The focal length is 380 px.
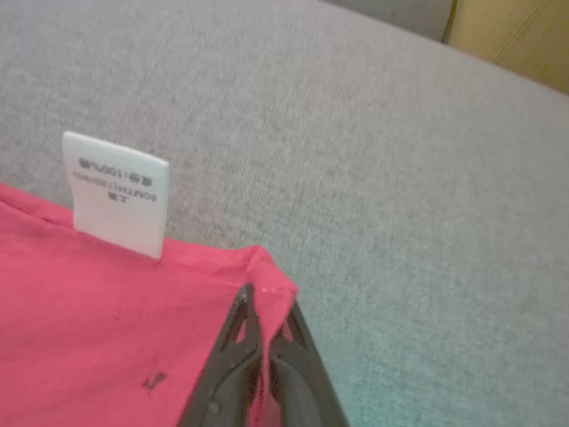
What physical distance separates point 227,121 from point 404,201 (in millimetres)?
83

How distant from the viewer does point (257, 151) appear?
0.529ft

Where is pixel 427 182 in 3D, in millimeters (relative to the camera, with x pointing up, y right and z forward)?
(13, 64, 176)

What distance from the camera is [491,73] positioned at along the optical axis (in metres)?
0.244

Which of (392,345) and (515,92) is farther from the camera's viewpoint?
(515,92)

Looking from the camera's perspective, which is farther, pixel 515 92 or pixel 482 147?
pixel 515 92

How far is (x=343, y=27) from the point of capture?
0.763 ft

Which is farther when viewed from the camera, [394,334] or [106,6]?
[106,6]

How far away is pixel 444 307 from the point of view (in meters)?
0.145

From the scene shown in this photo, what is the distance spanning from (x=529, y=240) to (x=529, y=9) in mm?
260

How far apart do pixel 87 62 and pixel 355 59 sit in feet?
0.439

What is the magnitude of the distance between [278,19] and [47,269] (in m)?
0.179

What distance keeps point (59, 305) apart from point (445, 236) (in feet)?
0.483

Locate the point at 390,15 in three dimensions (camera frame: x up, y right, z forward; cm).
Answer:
(18.8, 10.1, 39.1)

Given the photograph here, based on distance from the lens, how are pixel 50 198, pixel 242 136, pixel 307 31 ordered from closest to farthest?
pixel 50 198 < pixel 242 136 < pixel 307 31

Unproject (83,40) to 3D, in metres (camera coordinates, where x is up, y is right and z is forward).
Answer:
(0.078, -0.092, 0.174)

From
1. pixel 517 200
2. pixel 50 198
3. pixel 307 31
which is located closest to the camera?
pixel 50 198

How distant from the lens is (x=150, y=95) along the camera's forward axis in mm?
165

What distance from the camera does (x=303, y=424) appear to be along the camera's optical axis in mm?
60

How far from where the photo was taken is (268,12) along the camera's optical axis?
0.730 ft

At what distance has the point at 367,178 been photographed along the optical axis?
0.552 ft

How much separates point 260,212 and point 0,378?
9.8cm

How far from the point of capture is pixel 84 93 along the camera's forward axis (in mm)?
157
